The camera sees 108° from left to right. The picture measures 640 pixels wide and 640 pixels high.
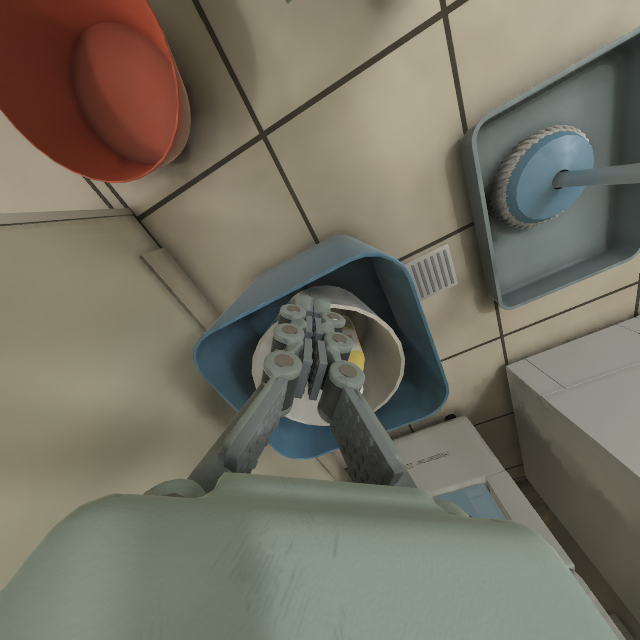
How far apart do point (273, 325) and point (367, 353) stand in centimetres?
20.8

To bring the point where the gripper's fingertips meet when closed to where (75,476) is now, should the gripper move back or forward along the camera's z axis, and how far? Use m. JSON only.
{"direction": "forward", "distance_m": 0.068}

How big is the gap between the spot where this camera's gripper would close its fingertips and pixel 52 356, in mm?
286

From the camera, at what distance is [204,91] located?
1.178 ft

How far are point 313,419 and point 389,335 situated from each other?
180 mm

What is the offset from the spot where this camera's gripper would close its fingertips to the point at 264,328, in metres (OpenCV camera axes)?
(-0.106, 0.016, 0.323)

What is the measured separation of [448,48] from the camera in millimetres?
347

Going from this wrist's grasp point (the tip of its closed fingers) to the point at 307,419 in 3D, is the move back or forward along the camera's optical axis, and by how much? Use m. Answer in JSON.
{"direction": "forward", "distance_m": 0.218}

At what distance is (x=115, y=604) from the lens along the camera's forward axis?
0.025 metres

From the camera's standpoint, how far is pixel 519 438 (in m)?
0.739

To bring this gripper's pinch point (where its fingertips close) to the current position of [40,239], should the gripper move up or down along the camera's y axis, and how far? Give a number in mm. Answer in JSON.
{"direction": "up", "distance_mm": 97}

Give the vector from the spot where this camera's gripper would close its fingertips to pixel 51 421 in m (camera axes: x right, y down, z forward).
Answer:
(-0.246, 0.094, 0.070)

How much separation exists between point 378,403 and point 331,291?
18.4cm

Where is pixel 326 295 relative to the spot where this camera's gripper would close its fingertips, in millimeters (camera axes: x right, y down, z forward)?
(16, -35, 171)

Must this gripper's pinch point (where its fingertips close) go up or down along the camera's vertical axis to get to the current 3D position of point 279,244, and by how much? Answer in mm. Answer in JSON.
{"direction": "up", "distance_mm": 152}

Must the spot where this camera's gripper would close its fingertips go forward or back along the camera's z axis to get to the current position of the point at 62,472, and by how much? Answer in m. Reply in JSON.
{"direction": "forward", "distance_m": 0.062}

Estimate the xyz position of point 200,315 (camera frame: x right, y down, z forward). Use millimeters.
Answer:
(-241, -9, 471)

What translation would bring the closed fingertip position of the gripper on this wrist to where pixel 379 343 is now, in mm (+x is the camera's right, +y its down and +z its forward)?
(105, 38, 237)

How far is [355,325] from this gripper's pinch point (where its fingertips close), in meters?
0.287

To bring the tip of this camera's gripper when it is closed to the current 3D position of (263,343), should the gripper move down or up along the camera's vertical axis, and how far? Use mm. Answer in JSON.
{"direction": "down", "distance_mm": 30}
